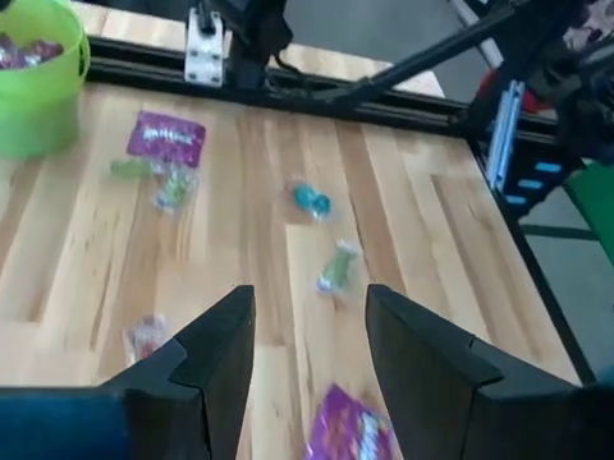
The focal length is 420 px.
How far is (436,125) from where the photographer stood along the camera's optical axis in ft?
2.15

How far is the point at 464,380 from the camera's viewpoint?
63 mm

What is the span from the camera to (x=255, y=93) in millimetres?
569

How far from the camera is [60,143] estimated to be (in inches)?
17.26

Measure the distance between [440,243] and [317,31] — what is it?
247.9cm

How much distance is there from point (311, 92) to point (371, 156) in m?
0.12

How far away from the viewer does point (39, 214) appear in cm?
38.8

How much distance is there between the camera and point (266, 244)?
44.7cm

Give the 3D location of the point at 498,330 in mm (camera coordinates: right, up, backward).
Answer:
(210, -111, -469)

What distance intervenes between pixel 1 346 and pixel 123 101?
1.074 ft

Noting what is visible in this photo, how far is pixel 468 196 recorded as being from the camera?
0.60m

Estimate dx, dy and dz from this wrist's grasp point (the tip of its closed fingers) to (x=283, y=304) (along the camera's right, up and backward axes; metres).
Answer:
(-0.026, -0.054, -0.300)

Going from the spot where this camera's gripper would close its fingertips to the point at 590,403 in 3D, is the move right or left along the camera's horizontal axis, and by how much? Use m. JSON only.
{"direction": "right", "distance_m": 0.026}

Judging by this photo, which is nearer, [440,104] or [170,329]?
[170,329]

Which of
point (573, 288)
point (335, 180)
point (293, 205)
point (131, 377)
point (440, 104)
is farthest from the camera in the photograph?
point (573, 288)

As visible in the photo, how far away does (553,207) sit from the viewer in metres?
2.08

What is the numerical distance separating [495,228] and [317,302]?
29.3 centimetres

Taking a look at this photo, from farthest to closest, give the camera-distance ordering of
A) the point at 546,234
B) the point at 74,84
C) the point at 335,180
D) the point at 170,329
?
the point at 546,234 > the point at 335,180 > the point at 74,84 > the point at 170,329

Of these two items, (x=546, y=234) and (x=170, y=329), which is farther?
(x=546, y=234)

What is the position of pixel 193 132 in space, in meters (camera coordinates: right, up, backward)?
(-0.142, 0.123, -0.511)

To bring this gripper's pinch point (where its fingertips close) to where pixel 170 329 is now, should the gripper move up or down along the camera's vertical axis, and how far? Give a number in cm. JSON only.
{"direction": "down", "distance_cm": 6.9}

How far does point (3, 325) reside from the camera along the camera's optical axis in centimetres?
32.1

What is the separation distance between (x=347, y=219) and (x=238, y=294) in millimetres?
411

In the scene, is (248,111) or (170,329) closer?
(170,329)

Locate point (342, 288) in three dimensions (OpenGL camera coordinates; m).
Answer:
(0.036, -0.061, -0.442)

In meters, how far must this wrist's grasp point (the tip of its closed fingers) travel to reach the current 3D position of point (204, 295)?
0.30

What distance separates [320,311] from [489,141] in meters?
0.44
